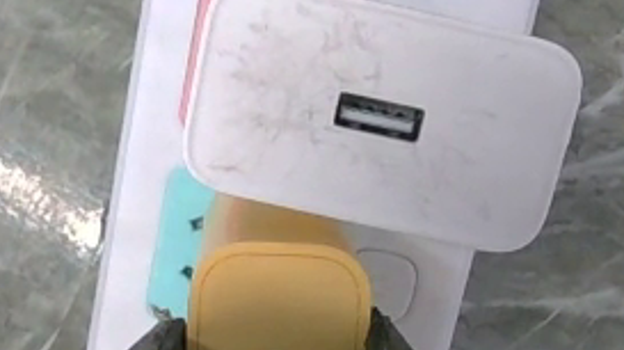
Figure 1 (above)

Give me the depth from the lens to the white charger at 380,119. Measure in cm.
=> 12.9 cm
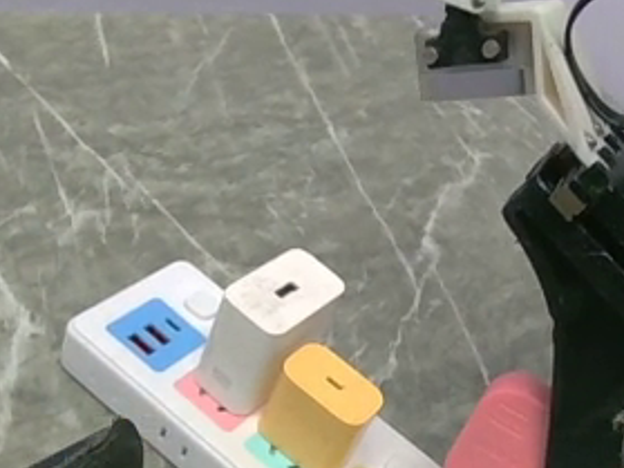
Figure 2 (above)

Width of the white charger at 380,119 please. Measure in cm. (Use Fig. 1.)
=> 3.1 cm
